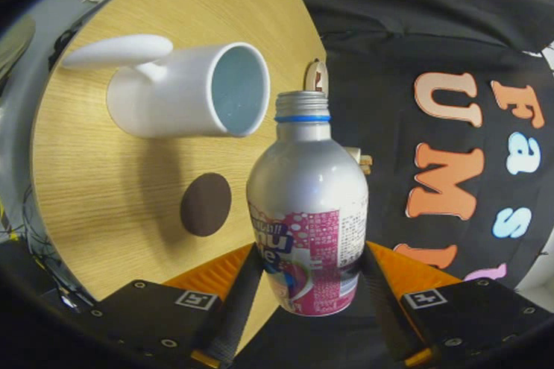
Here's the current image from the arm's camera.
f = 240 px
[request] What is the direct line distance between the wooden table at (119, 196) and the dark round coaster at (205, 203)?
(A) 7.5cm (B) 22.7cm (C) 13.0cm (D) 4.3cm
[reply] C
[request] Roughly how far is the silver bottle at (307, 196) from the white cup at (190, 88) in the actual scene?
(A) 5.5cm (B) 9.6cm (C) 16.8cm (D) 3.1cm
[reply] B
[request] narrower than 10cm, the silver bottle?
(A) No (B) Yes
[reply] B
[request] distance from camera to the white cup?
(A) 17.6cm (B) 12.3cm
[reply] B
